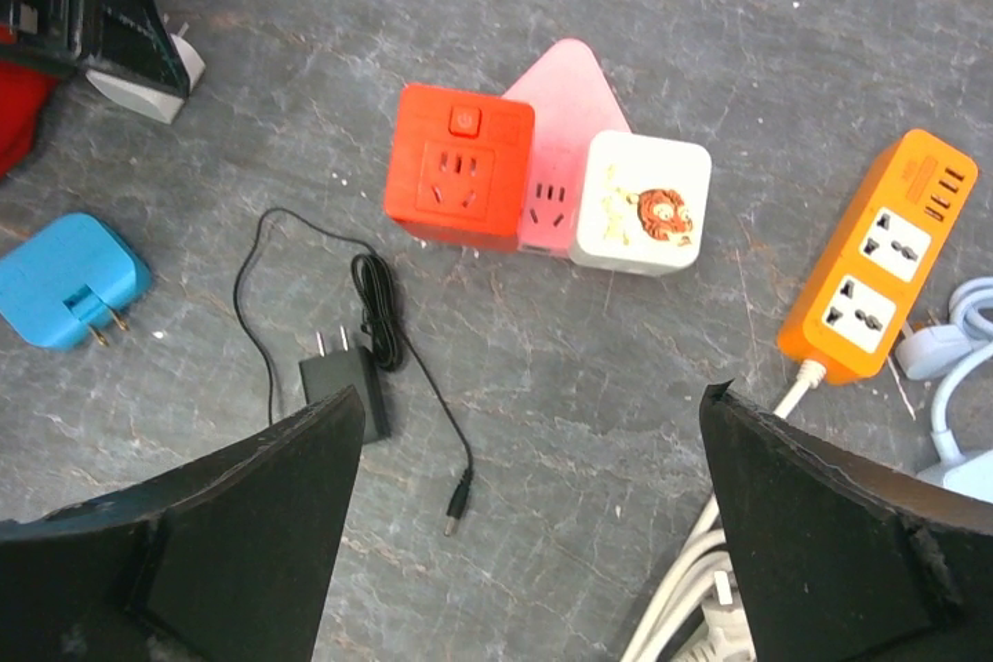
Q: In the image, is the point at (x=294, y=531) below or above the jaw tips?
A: Below
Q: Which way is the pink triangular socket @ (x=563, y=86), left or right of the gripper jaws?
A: Right
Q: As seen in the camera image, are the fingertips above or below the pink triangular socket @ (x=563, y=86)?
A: Below
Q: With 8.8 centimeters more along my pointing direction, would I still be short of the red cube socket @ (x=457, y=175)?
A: Yes
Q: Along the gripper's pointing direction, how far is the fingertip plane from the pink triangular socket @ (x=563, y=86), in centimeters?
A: Around 22.7 centimeters
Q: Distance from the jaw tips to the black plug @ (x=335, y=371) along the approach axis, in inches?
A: Around 3.7 inches
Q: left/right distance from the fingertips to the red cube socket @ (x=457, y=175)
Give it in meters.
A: Left: 0.033 meters
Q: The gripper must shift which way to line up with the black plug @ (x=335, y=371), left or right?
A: Left
